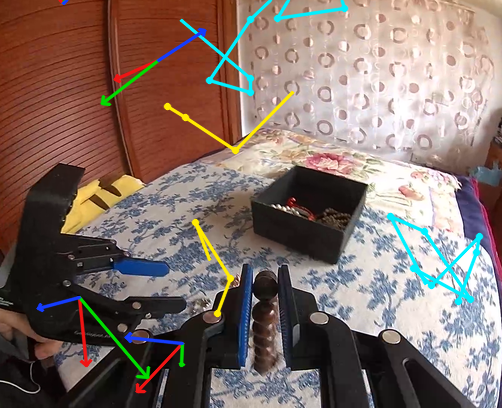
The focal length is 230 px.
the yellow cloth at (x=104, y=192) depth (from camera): 25.4 inches
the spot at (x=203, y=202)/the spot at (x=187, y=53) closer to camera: the spot at (x=203, y=202)
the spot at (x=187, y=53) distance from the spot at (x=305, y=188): 42.0 inches
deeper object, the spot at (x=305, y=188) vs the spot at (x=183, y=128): the spot at (x=183, y=128)
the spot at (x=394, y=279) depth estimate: 9.4 inches
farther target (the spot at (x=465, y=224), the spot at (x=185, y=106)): the spot at (x=185, y=106)
